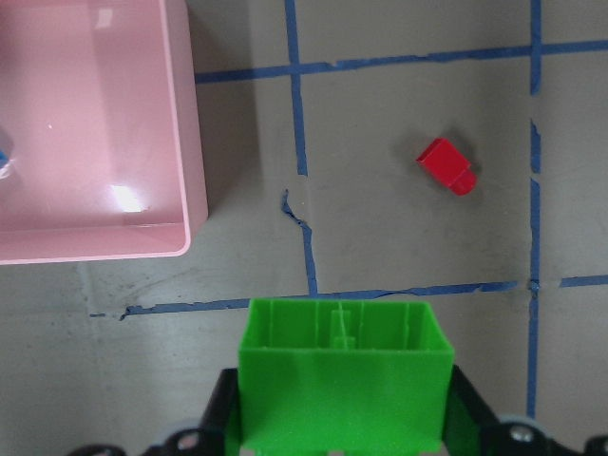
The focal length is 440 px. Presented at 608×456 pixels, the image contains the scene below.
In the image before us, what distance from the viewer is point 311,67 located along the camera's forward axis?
0.436m

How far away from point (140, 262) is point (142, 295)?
0.038 m

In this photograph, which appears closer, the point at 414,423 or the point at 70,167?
the point at 414,423

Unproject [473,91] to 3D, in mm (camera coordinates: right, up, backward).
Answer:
(166, 135, -438)

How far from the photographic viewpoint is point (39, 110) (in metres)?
0.446

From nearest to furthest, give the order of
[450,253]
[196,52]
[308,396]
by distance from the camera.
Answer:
[308,396] → [196,52] → [450,253]

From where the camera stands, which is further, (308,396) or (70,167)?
(70,167)

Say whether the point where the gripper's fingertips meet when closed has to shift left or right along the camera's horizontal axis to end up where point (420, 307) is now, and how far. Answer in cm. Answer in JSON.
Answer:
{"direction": "right", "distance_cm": 2.8}

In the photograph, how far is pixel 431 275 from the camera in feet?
1.561

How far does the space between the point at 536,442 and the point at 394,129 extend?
0.376m

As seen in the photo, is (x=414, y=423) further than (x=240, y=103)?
No

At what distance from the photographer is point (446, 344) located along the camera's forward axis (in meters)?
0.135

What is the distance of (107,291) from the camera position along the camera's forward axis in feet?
1.596

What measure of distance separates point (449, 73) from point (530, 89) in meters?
0.082

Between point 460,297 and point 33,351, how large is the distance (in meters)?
0.483

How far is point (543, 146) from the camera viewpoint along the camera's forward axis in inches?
17.61

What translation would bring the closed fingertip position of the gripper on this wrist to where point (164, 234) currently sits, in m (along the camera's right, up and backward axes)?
(-0.150, 0.052, -0.272)

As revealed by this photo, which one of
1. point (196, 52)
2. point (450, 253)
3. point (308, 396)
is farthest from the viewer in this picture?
point (450, 253)

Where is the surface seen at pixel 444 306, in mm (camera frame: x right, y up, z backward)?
(151, -86, -482)

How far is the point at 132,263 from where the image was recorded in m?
0.480

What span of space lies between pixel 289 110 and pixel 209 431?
37.3 cm

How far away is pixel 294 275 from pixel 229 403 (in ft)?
1.148

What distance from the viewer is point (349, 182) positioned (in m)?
0.458

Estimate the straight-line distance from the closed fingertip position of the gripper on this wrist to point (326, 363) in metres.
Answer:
0.035

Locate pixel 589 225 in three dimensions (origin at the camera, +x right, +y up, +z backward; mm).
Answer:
(297, 3, -462)

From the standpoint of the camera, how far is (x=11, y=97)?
0.444 meters

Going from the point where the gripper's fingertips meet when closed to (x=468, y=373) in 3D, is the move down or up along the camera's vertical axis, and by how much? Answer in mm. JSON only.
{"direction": "down", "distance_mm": 107}
